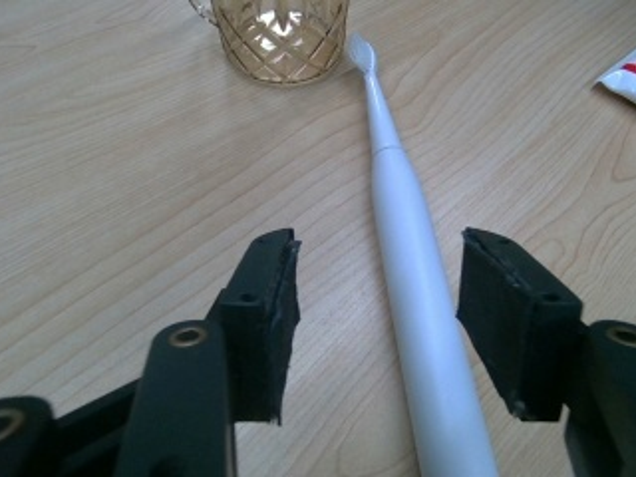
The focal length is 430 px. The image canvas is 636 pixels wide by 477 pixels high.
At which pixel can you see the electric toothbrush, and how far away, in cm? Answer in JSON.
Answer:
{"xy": [416, 299], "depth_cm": 17.0}

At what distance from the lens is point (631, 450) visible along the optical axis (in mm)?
51

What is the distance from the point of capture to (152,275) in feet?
0.63

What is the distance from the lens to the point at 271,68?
23.4cm

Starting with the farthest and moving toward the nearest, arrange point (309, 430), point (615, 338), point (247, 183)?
1. point (247, 183)
2. point (309, 430)
3. point (615, 338)

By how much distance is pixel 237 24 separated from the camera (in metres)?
0.22

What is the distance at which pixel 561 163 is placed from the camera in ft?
0.73

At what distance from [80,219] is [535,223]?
21.8 centimetres

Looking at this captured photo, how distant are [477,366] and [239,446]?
3.91 inches

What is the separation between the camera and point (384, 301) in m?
0.19

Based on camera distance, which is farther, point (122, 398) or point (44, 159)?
point (44, 159)

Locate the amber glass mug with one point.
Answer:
[281,36]

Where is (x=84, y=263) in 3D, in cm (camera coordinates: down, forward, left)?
(1.1, 19.6, 10.4)

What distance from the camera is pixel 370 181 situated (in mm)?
217

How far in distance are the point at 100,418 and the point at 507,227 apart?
19.0 cm

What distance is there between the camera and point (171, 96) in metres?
0.24

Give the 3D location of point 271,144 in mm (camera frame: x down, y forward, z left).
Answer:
(-49, 227, 24)

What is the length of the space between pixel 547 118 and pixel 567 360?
208 millimetres

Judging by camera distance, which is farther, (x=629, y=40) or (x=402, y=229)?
(x=629, y=40)
